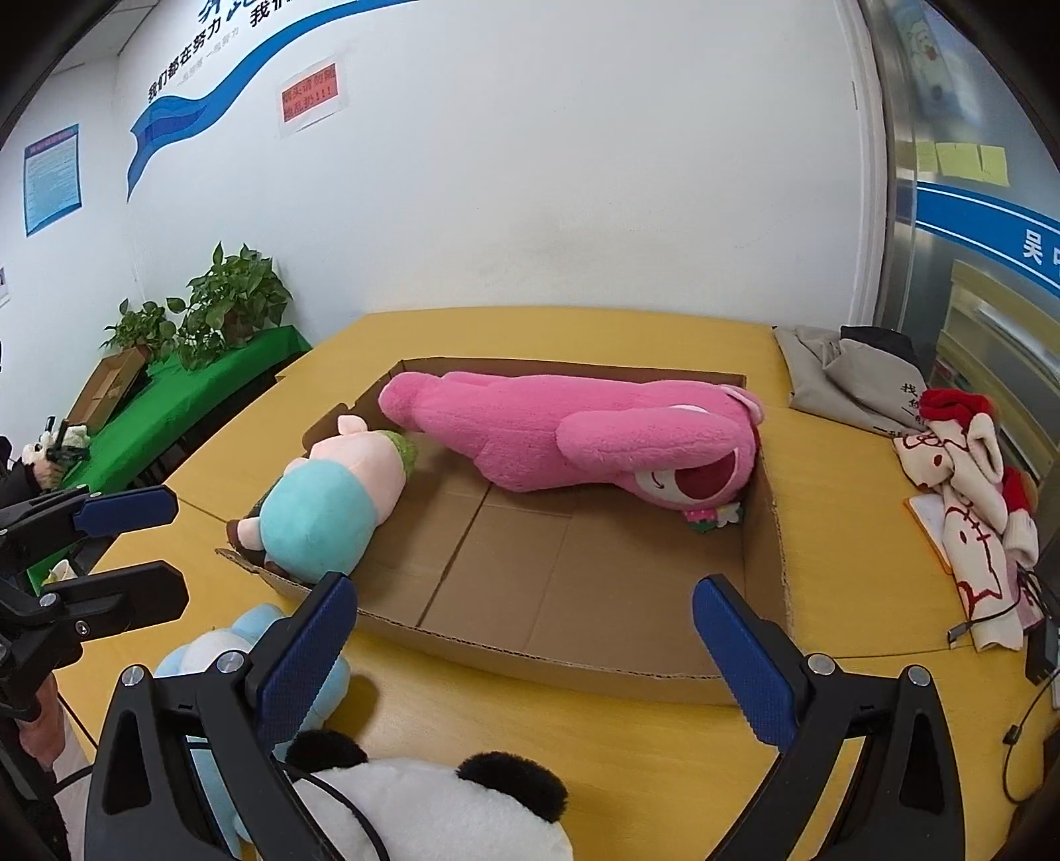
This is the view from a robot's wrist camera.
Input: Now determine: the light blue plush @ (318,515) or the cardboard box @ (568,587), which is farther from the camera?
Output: cardboard box
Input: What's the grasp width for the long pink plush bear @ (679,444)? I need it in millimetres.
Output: 102
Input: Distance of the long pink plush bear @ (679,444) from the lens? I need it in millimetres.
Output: 285
